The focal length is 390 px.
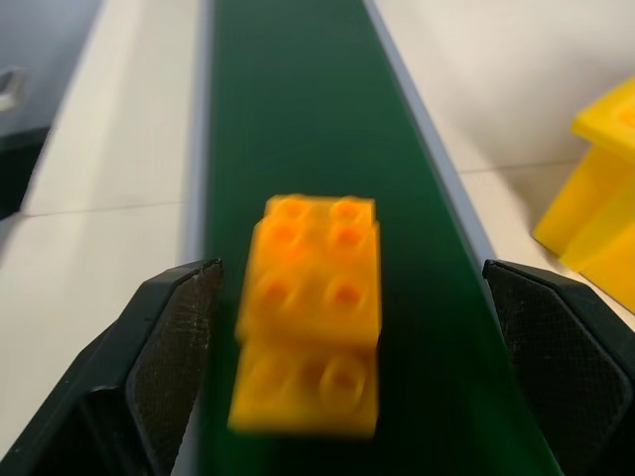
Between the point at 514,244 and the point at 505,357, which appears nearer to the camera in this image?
the point at 505,357

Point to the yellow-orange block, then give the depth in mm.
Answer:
[310,319], 86 mm

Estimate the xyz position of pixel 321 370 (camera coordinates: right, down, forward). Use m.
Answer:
(0.001, 0.028, 0.084)

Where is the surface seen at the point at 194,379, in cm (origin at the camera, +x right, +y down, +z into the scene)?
(-2.6, 2.9, 8.2)

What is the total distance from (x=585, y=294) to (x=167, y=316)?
0.248 ft

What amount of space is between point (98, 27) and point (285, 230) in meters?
0.34

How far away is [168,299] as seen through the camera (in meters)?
0.07

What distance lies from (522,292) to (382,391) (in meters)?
0.04

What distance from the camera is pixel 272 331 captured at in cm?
8.6

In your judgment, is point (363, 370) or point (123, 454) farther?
point (363, 370)

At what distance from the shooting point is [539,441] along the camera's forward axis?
0.271 ft

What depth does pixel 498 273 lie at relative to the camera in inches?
3.65

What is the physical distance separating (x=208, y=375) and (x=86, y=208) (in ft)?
0.48

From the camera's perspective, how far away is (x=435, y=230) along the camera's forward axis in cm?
12.0

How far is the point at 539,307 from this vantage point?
77 mm

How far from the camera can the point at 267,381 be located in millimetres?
82

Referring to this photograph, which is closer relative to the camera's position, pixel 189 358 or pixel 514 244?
pixel 189 358

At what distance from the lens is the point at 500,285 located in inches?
3.62
